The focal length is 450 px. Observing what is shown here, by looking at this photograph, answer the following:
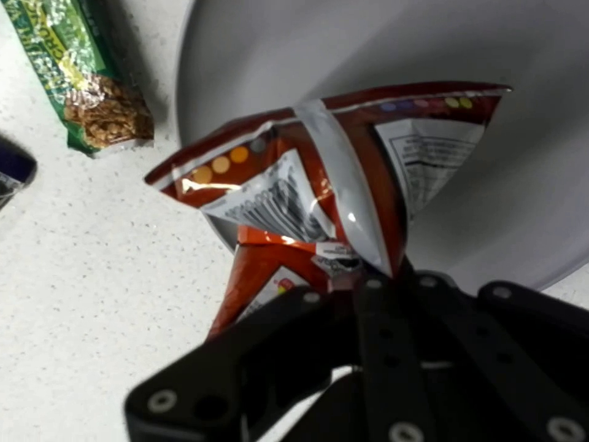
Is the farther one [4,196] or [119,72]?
[4,196]

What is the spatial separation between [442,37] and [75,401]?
37.3 cm

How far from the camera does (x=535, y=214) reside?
266 millimetres

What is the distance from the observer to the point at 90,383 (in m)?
0.353

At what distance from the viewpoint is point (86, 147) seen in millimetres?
238

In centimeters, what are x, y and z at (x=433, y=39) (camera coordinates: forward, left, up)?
(22.0, -6.8, 8.8)

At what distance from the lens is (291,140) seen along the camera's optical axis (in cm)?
14.1

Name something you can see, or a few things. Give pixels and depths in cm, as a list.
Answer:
- bag (278,189): 14.2 cm

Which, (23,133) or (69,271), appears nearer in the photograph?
(23,133)

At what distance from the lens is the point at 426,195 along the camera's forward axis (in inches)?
5.82

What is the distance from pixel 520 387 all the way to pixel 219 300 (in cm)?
24.7

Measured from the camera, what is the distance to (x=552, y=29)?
21.5 centimetres

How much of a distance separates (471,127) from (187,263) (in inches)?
7.89

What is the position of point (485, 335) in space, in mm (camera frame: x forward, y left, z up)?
(98, -41, -25)

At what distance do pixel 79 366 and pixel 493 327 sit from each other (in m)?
0.332

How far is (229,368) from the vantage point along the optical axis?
9.5 cm

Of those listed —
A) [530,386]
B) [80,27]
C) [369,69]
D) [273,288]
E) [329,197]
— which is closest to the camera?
[530,386]

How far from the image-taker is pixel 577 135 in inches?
9.51
